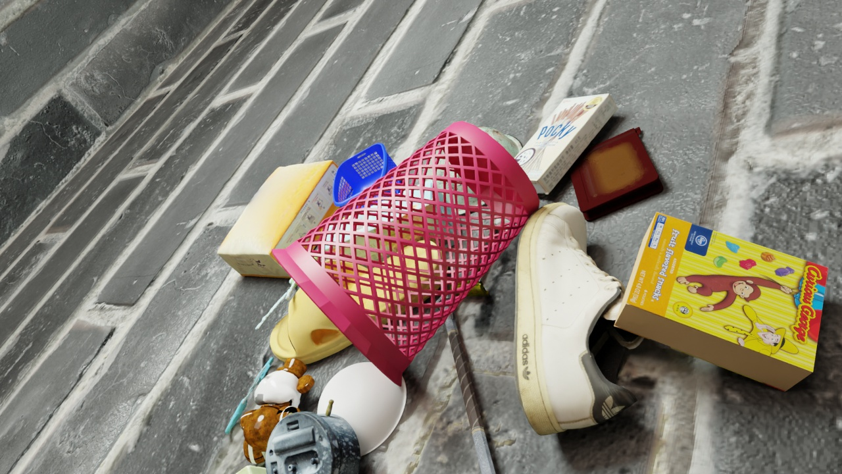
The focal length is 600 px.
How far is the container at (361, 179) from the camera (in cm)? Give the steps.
Edges: (333, 202), (391, 158)
Real size ≈ 11.0 cm
Apparent size = sqrt((391 - 333)^2 + (202 - 158)^2) = 73 px
Distance = focal length * real size / apparent size = 600 * 11.0 / 73 = 90.4 cm
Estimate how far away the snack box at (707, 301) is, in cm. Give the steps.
Edges: (630, 273), (818, 336)
Real size ≈ 15.0 cm
Apparent size = sqrt((818 - 630)^2 + (336 - 273)^2) = 198 px
Distance = focal length * real size / apparent size = 600 * 15.0 / 198 = 45.5 cm
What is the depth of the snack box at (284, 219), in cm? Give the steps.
Edges: (324, 160), (244, 276)
Real size ≈ 22.7 cm
Apparent size = sqrt((324 - 244)^2 + (276 - 160)^2) = 141 px
Distance = focal length * real size / apparent size = 600 * 22.7 / 141 = 96.6 cm
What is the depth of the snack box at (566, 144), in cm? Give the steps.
Edges: (609, 94), (534, 187)
Real size ≈ 14.8 cm
Apparent size = sqrt((609 - 534)^2 + (187 - 94)^2) = 119 px
Distance = focal length * real size / apparent size = 600 * 14.8 / 119 = 74.6 cm
